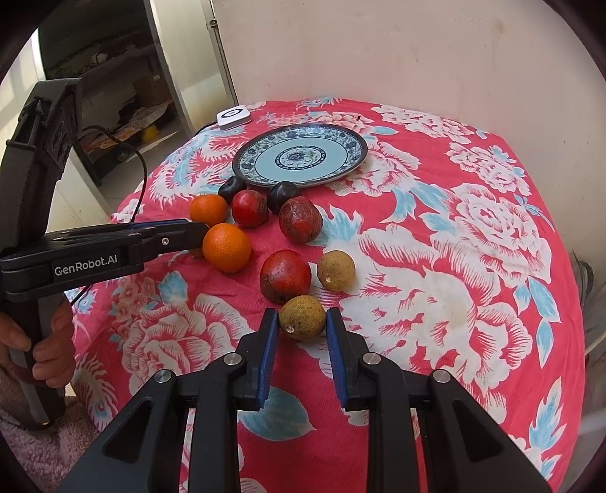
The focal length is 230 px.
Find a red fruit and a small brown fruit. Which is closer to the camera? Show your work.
Red fruit: at (285, 271), depth ≈ 13.0 cm
Small brown fruit: at (302, 317), depth ≈ 11.0 cm
Compare the depths: 11.0 < 13.0
Closer: small brown fruit
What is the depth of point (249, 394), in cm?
6.6
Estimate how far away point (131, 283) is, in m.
0.17
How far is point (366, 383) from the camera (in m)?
0.07
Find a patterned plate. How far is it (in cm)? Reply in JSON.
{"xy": [306, 154], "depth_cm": 24.8}
